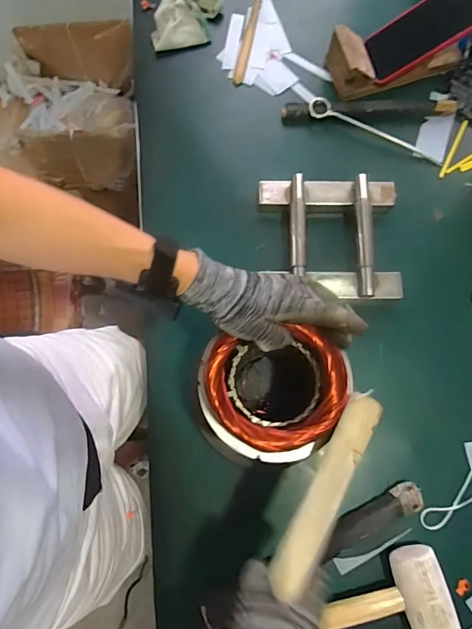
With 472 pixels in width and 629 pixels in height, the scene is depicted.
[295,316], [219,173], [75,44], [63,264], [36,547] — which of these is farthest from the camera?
[75,44]

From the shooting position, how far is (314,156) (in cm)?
65.5

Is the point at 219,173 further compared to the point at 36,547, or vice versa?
the point at 219,173

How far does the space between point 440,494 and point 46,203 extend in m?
0.557

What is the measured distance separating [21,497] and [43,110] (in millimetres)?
1189

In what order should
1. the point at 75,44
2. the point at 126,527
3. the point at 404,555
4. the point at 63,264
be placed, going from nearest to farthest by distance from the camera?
1. the point at 63,264
2. the point at 404,555
3. the point at 126,527
4. the point at 75,44

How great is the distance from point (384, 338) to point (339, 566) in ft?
0.977

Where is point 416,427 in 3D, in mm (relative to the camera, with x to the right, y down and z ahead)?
(240, 150, 575)

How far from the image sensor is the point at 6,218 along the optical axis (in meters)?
0.314

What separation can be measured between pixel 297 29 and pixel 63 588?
2.901 ft

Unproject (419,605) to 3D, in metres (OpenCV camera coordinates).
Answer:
(0.202, 0.321, 0.478)

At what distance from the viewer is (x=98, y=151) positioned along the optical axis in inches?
40.17

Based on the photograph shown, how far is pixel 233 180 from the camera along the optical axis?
2.092ft

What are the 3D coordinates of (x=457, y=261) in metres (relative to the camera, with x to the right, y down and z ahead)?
(0.316, -0.076, 0.616)

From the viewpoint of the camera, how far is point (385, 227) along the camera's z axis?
2.049 feet

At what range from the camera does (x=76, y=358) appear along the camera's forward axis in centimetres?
55.3

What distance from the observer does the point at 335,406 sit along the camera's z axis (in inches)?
15.81

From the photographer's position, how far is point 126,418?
2.048 feet

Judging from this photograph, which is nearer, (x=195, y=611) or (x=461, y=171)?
(x=195, y=611)

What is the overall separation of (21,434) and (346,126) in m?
0.608

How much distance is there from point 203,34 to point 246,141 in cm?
21.3

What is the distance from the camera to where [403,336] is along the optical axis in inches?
23.89

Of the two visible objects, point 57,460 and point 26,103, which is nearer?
point 57,460
